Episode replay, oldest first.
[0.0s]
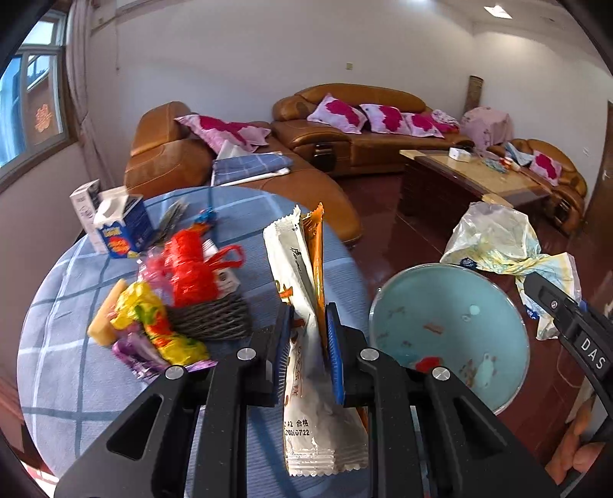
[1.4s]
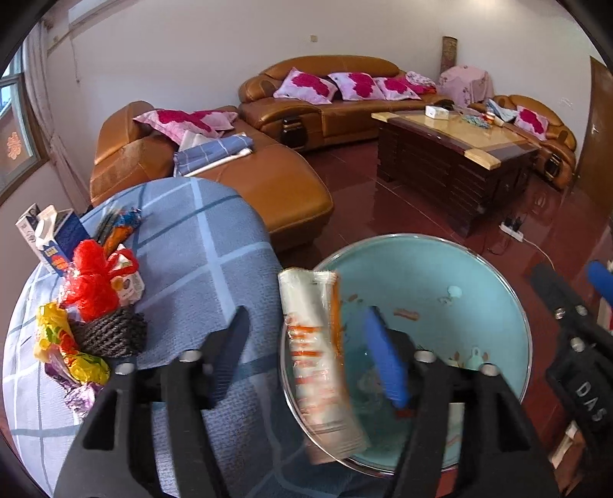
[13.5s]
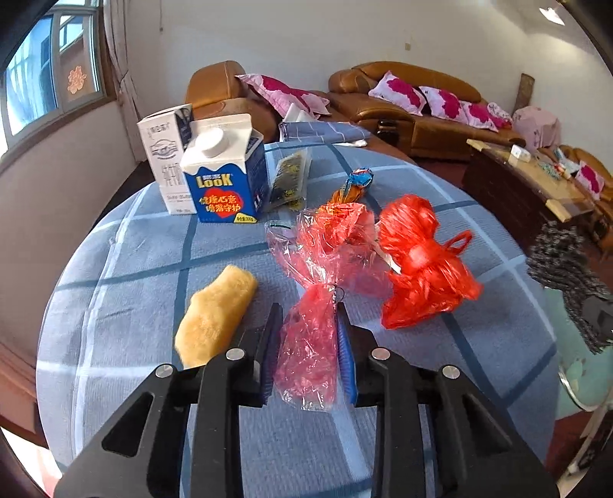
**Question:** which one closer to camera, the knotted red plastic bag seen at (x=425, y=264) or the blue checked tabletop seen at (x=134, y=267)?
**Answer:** the knotted red plastic bag

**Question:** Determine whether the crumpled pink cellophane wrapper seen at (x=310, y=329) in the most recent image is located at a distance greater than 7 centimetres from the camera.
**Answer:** yep

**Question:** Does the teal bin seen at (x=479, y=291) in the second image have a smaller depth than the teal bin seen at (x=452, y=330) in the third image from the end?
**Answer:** yep

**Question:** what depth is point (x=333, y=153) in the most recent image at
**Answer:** about 34.6 centimetres

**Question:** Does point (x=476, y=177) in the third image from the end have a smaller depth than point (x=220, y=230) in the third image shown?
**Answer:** nope

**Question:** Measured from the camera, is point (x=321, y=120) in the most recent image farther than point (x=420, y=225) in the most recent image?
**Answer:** yep

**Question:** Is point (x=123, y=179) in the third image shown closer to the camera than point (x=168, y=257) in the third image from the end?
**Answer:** nope

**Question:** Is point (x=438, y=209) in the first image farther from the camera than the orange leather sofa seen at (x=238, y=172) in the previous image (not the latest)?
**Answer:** yep

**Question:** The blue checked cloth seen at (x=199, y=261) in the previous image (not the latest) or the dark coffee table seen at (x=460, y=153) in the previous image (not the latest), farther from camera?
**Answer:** the dark coffee table

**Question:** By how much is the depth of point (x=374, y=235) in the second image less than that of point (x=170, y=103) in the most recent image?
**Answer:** 56.3 centimetres

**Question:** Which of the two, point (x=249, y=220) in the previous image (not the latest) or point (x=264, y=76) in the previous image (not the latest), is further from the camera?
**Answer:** point (x=264, y=76) in the previous image (not the latest)

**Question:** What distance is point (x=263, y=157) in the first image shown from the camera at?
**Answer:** about 113.4 centimetres

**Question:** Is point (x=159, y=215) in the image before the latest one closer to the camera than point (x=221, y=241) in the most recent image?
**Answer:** nope

